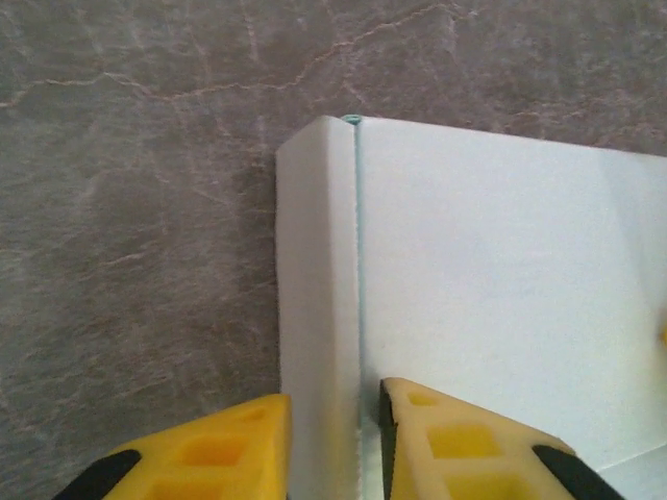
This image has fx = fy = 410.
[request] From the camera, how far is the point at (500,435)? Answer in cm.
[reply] Somewhere near 6.2 cm.
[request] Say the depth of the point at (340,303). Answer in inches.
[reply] It's roughly 3.5 in from the lens.
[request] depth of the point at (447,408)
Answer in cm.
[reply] 7.1 cm or so.
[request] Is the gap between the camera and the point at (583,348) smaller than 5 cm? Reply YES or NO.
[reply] NO
